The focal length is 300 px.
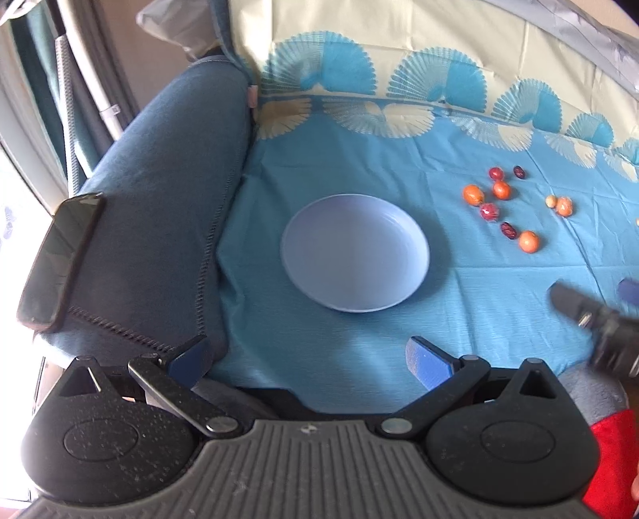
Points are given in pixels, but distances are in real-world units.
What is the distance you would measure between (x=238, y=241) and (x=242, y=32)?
0.502m

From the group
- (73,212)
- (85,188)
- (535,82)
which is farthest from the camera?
(535,82)

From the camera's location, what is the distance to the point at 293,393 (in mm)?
289

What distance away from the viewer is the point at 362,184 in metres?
0.500

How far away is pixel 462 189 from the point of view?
1.545 ft

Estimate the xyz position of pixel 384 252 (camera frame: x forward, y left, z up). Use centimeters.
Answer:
(40.7, -10.1, 2.0)

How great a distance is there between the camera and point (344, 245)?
0.418 meters

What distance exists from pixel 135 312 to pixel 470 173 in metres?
0.595

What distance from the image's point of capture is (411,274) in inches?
14.86

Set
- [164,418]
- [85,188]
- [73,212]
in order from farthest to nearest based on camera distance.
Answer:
[85,188], [73,212], [164,418]

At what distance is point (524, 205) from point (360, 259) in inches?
14.38

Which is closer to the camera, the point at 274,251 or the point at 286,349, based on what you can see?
the point at 286,349

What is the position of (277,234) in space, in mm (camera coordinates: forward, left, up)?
(438, 51, 48)

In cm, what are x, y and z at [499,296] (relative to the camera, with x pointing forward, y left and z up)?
(36.4, -26.9, -4.3)

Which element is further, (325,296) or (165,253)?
(325,296)

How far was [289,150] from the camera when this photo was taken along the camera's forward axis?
1.845ft

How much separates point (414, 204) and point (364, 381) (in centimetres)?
30.5

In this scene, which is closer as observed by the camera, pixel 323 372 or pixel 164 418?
pixel 164 418

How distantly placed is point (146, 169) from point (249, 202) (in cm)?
19.6

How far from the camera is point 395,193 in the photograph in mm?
487

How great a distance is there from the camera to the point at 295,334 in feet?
1.145

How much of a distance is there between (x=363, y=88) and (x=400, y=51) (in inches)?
5.19

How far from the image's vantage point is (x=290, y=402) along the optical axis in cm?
29.3
